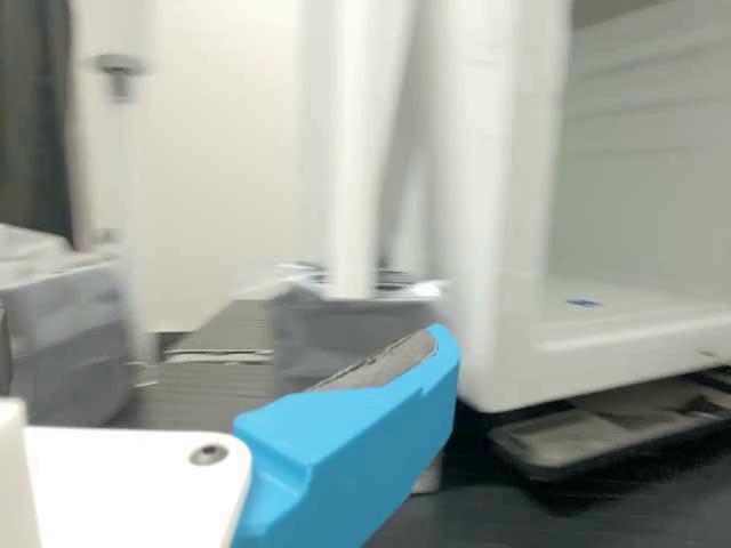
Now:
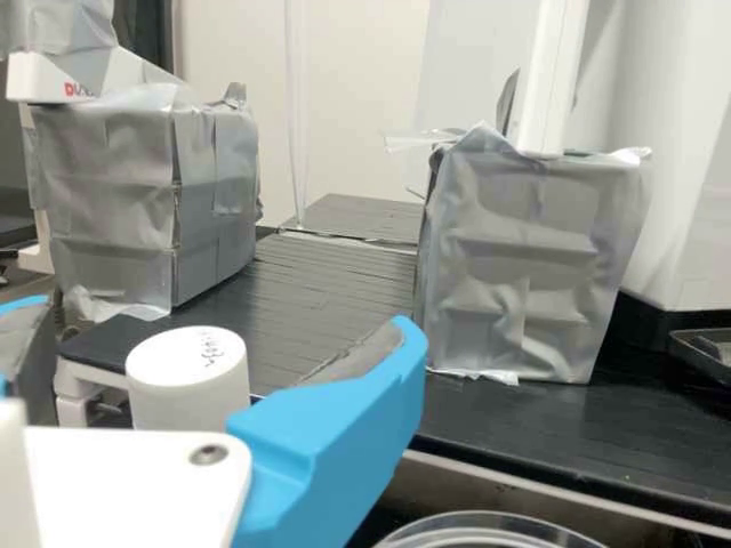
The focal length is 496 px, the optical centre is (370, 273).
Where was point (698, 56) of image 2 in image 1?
[470, 203]
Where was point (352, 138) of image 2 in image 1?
[258, 241]
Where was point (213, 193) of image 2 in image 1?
[72, 348]
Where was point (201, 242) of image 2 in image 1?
[61, 399]
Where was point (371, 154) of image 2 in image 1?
[278, 254]
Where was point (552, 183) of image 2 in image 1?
[367, 318]
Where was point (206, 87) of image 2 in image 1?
[106, 205]
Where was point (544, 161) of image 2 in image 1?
[352, 304]
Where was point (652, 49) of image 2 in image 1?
[442, 195]
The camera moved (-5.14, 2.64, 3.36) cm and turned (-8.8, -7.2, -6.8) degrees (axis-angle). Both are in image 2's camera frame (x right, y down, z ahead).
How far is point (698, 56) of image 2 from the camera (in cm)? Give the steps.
In image 1: (470, 203)
Lens distortion: small
Without the rotation = (470, 203) rotated by (8.8, 7.2, 6.8) degrees = (554, 136)
Disparity in x = 554 - 698 = -144 px
Pixels from centre = 554 - 370 = 184 px
Depth = (focal length · move right - pixels from centre · move ahead) / disparity = (496 · (-5.14) - 184 · 3.36) / (-144) = (-2549.44 - 618.24) / (-144) = -3167.68 / (-144) = 22.0 cm
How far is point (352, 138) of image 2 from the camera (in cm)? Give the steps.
In image 1: (258, 241)
Lens distortion: small
Without the rotation = (258, 241) rotated by (8.8, 7.2, 6.8) degrees = (329, 155)
Disparity in x = 329 - 352 = -23 px
Pixels from centre = 329 - 370 = -41 px
Depth = (focal length · move right - pixels from centre · move ahead) / disparity = (496 · (-5.14) - (-41) · 3.36) / (-23) = (-2549.44 - (-137.76)) / (-23) = -2411.68 / (-23) = 104.9 cm
